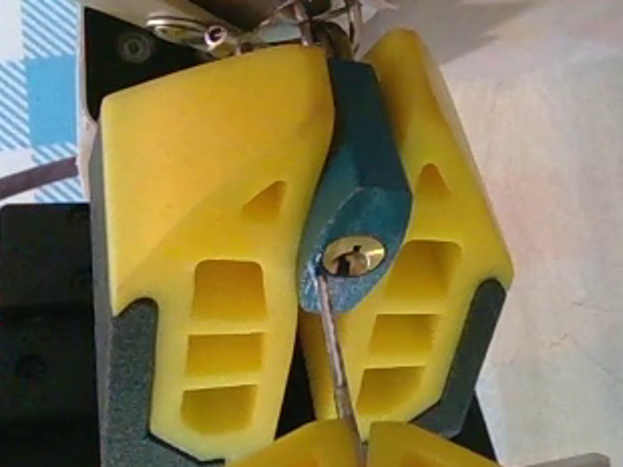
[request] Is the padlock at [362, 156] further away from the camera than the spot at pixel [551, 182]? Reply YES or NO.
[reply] NO.
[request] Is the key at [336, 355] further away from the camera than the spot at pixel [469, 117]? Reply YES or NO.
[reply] NO.
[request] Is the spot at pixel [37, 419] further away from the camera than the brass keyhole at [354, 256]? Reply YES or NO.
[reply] YES.
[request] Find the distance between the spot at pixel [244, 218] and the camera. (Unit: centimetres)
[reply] 10 centimetres.
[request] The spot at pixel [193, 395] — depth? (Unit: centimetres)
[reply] 11 centimetres.
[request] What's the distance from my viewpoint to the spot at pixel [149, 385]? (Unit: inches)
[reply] 4 inches.
